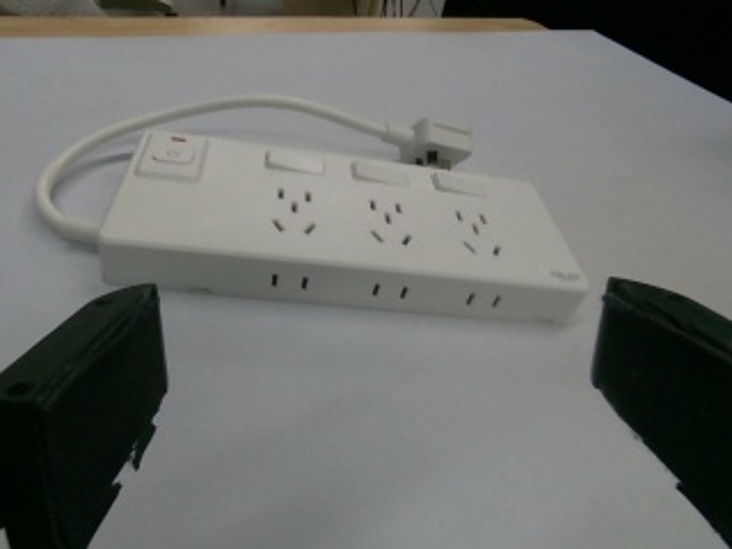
- What distance is point (172, 339) from the camera at?
(A) 9.8 cm
(B) 18.8 cm
- B
- How far does the camera sit from the white power strip at (335, 234)?
(A) 21.8 cm
(B) 12.8 cm
- A
- i need the depth for point (312, 145)
(A) 15.9 cm
(B) 62.1 cm
(C) 122.6 cm
(D) 31.4 cm
- D
- How far away from the viewer does point (197, 417) sit?
(A) 34.1 cm
(B) 23.9 cm
(C) 16.8 cm
- C
